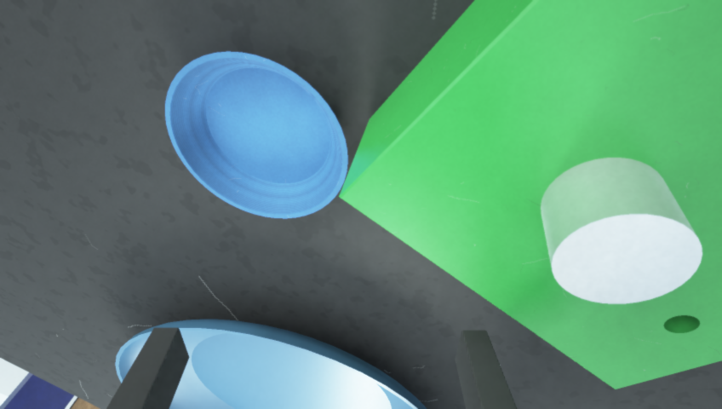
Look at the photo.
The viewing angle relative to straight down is 42 degrees.
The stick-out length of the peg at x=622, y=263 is 15 millimeters.
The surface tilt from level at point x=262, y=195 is 55 degrees.
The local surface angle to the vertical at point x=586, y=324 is 90 degrees.
